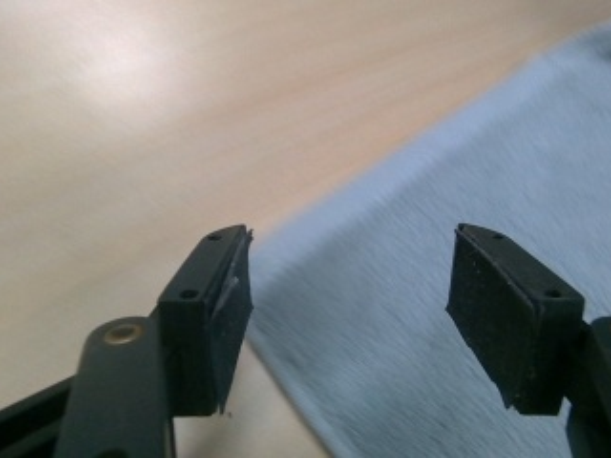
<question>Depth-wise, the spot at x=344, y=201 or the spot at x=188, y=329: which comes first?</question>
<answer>the spot at x=188, y=329</answer>
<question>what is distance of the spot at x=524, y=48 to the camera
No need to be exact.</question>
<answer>0.28 metres</answer>
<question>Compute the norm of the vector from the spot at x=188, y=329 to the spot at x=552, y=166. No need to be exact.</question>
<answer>0.21 metres</answer>
